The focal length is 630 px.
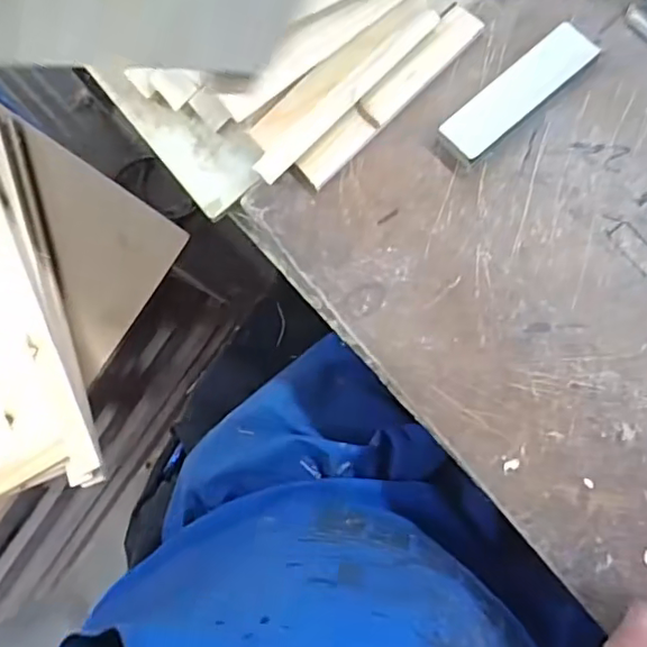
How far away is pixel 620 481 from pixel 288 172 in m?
0.292

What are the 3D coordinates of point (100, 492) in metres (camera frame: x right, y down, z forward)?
(-0.366, 0.278, 1.030)

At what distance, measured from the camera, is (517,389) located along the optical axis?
1.315 feet

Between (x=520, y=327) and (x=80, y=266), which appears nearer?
(x=520, y=327)

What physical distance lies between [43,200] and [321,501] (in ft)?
1.757

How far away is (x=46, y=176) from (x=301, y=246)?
19.06 inches

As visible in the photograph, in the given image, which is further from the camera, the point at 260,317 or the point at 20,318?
the point at 20,318

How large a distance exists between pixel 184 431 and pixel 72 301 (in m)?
0.305

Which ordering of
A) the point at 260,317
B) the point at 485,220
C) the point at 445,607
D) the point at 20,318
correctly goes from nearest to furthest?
1. the point at 445,607
2. the point at 485,220
3. the point at 260,317
4. the point at 20,318

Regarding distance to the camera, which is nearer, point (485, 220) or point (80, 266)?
point (485, 220)

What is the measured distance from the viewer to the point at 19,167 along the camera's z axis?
29.70 inches

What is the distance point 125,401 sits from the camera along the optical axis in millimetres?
878

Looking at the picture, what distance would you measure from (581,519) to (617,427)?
6.1 centimetres

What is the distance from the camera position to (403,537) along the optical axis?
41.0 cm

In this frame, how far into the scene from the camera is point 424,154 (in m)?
0.427

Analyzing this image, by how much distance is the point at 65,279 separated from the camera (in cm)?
75.2

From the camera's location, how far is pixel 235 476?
1.592 ft

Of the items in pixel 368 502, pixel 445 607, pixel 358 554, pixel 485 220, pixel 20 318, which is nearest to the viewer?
pixel 445 607

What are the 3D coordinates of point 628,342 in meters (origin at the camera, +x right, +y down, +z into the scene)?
(0.193, 0.012, 0.397)

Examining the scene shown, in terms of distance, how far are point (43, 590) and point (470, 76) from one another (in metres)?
1.082

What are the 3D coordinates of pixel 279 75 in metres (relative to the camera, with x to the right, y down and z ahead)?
(-0.029, -0.165, 0.416)

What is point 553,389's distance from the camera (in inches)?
15.69

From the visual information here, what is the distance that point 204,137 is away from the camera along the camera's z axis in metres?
0.454
